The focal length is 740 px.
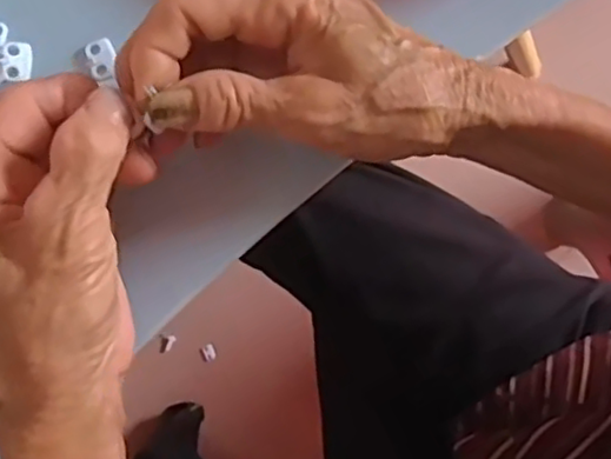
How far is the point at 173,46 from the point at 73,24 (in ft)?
0.34

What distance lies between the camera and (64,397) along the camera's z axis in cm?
24.0

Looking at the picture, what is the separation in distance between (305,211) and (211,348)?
59.6cm

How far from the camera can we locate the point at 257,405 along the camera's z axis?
3.402ft

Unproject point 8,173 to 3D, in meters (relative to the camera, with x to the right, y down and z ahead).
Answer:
(-0.100, -0.020, 0.249)

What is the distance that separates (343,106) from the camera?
248mm

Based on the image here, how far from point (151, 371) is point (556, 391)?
69.1cm

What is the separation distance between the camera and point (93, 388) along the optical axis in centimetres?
24.8

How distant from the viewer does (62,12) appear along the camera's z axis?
0.33 meters

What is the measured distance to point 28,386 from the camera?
0.24 metres

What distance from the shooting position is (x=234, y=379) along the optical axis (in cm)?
103.8

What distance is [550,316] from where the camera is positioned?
1.504 feet

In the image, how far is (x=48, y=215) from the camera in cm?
23.0

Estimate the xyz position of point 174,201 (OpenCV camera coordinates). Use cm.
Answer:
(-5.9, -1.4, 33.5)

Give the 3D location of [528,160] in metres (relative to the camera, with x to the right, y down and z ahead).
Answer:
(0.086, -0.028, 0.284)

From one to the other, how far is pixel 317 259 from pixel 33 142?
262 millimetres
